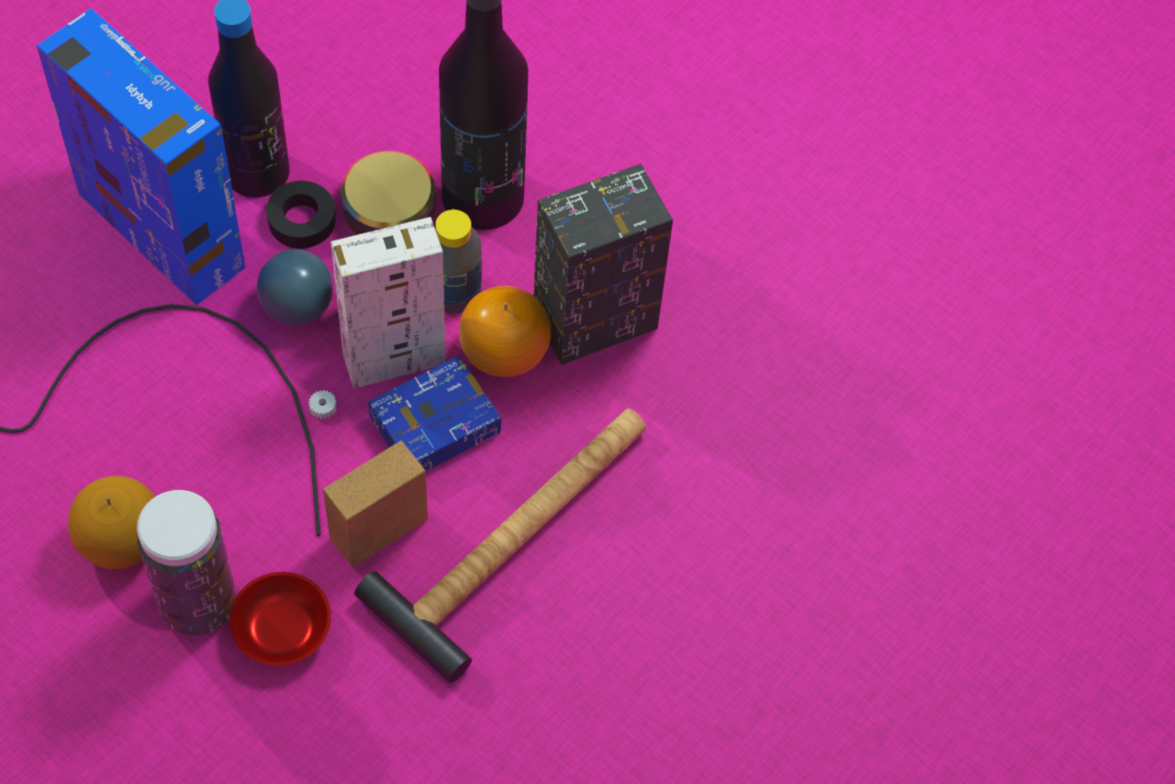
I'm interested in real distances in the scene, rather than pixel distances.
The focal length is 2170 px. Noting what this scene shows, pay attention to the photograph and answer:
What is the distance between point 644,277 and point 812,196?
0.248 meters

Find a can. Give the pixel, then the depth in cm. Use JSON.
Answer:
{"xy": [386, 192], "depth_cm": 195.1}

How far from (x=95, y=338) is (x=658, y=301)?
0.495m

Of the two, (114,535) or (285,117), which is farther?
(285,117)

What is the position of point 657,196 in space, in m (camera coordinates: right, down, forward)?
(0.058, -0.162, 1.792)

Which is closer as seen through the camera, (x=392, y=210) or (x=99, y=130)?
(x=99, y=130)

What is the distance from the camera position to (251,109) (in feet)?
6.133

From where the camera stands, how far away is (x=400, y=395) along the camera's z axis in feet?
6.098

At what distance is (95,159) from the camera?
1870 millimetres

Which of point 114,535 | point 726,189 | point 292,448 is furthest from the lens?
point 726,189

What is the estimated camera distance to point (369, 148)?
79.39 inches

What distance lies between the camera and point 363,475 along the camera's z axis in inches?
68.84

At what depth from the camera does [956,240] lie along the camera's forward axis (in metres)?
1.995

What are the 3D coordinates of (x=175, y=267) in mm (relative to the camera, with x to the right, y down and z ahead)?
(-360, -109, 1898)

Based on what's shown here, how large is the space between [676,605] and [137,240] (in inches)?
22.92

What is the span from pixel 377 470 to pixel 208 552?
160mm

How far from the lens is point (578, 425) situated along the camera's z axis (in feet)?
6.183

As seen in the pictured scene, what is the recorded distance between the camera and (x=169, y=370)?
1.893 metres

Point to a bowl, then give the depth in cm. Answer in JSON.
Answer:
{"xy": [280, 618], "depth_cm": 178.1}
